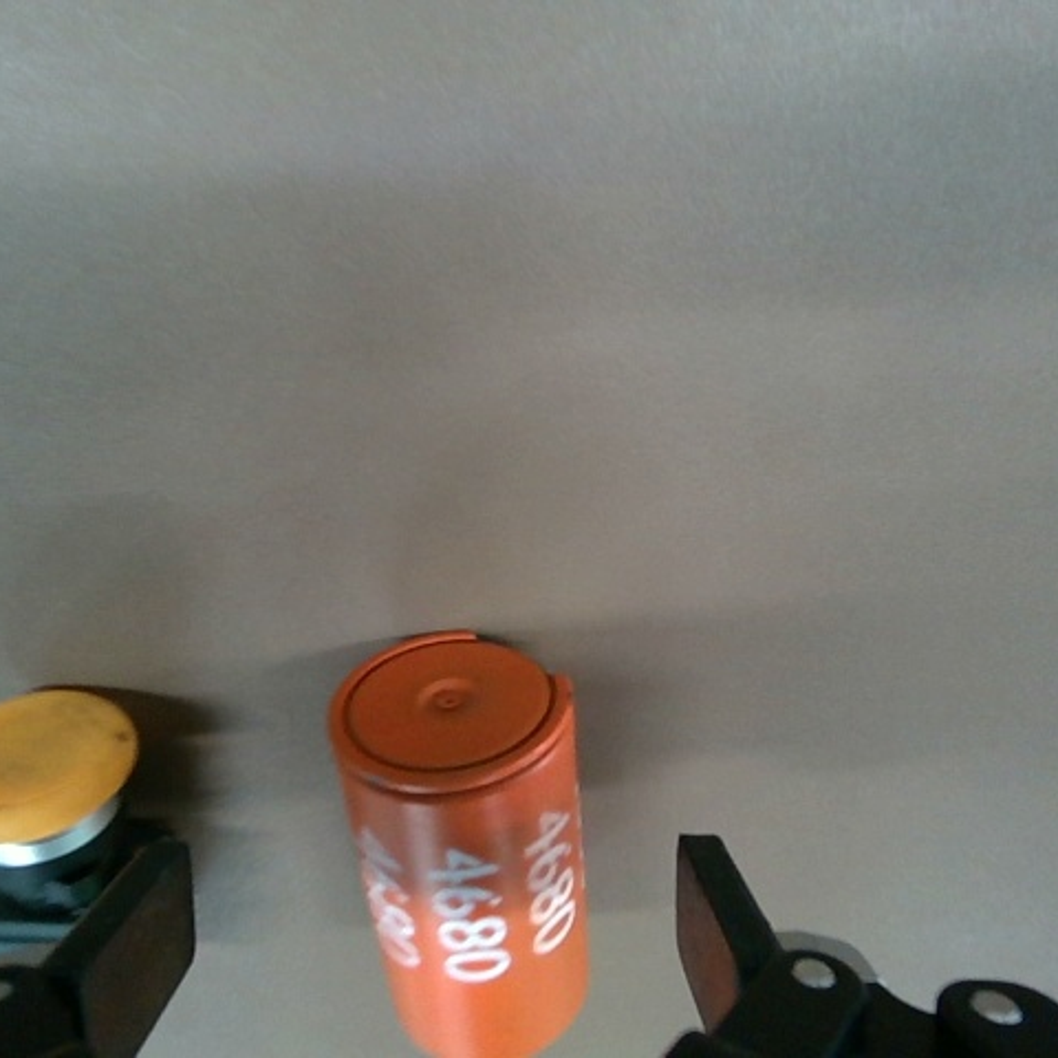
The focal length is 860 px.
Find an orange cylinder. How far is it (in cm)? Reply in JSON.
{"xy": [461, 860], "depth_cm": 15.0}
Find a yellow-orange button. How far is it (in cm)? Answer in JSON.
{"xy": [23, 774], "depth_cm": 16.5}
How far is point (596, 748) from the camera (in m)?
0.191
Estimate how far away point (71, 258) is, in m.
0.140
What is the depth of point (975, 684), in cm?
18.2
